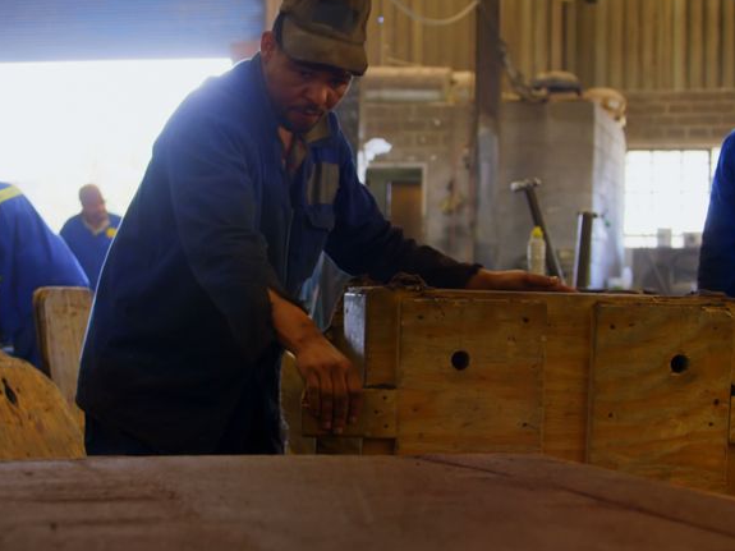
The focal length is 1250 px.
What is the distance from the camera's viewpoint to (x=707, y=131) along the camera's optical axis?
697 inches

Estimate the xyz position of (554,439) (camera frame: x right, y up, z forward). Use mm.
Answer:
(411, -360, 2768)

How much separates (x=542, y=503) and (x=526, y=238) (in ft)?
38.6

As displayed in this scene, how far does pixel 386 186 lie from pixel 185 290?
10.8 metres

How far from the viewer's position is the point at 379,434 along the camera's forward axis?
2628 millimetres

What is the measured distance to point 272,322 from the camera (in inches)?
99.2

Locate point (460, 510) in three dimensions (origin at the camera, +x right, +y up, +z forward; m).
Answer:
(0.11, -0.27, 1.42)

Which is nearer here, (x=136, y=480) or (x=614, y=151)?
(x=136, y=480)

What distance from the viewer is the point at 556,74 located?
1375 cm

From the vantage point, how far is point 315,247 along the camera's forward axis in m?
3.21

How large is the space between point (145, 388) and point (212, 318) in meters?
0.22

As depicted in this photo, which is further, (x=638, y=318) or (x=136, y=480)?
(x=638, y=318)

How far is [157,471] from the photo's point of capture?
1.61 m

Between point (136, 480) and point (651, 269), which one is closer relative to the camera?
point (136, 480)

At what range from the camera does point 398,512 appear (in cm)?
139

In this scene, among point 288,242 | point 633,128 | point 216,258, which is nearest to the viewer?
point 216,258

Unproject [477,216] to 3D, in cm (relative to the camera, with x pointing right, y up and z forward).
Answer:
(102, 55, 1170)

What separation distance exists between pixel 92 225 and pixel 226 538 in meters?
8.07

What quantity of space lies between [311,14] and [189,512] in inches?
66.7

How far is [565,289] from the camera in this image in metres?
3.04

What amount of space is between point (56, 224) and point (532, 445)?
1695cm

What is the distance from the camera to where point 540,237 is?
9.16 metres

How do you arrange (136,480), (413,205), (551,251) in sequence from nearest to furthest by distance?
1. (136,480)
2. (551,251)
3. (413,205)
